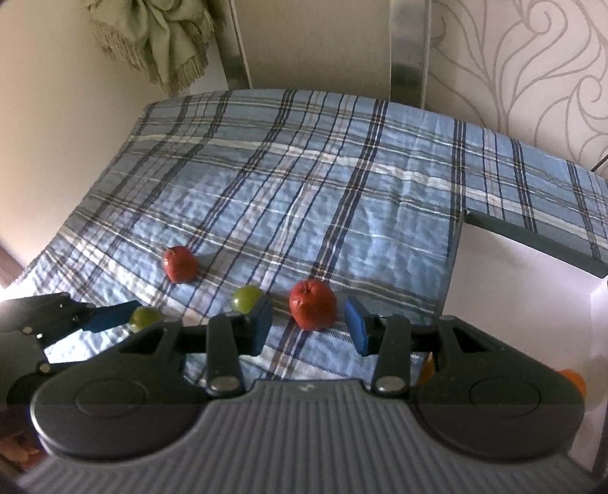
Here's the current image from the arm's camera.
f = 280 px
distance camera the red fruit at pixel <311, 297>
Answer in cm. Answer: 17.8 cm.
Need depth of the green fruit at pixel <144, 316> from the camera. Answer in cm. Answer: 18.7 cm.
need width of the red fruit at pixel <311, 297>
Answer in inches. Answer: 1.2 in.
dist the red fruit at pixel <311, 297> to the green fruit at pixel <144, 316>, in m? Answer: 0.132 m.
